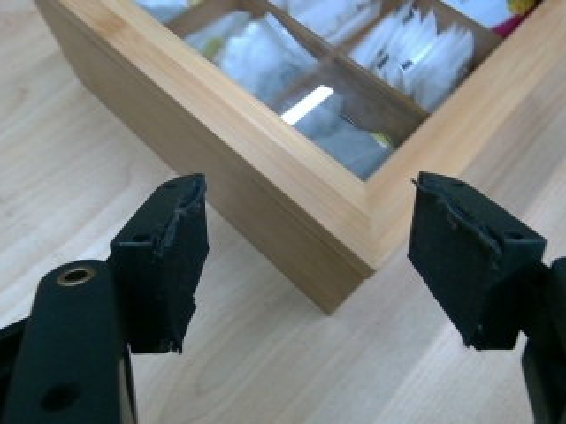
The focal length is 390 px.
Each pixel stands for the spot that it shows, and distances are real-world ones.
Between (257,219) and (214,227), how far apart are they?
0.050 metres

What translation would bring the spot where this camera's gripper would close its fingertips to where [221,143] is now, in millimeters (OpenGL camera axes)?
(-34, 29, -40)

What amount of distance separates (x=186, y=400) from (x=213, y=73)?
0.152 meters

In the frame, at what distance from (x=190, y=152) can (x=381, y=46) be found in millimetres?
108

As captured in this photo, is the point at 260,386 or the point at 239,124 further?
the point at 260,386

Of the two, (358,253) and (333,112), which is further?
(333,112)

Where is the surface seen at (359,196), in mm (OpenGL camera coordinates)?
(28, 6, -141)

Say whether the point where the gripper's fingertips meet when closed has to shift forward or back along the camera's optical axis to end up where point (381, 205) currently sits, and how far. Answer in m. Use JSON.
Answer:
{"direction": "forward", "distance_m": 0.029}

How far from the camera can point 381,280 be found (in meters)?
0.215

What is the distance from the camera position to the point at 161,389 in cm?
18.7

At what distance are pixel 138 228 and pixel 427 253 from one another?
0.071 metres

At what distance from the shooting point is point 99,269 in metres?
0.074

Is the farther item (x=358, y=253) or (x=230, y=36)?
(x=230, y=36)

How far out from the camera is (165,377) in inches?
7.44

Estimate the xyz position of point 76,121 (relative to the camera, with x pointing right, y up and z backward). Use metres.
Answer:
(-0.134, 0.059, -0.249)

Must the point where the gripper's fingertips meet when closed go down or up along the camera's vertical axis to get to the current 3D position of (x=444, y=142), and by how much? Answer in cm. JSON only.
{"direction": "up", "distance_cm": 3.0}

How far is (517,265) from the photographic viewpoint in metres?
0.073

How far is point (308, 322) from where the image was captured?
0.204m

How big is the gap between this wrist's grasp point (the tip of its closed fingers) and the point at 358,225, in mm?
30

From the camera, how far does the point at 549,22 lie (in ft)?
0.619

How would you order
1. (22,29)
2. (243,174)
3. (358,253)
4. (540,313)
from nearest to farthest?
(540,313)
(358,253)
(243,174)
(22,29)

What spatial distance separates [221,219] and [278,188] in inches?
3.64

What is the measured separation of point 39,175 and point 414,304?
232mm

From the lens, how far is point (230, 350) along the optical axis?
196 millimetres

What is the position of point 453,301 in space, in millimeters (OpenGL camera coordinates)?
(40, -21, -89)

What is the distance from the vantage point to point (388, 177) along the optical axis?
14.4 cm

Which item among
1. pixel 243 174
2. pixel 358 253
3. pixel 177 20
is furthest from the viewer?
pixel 177 20
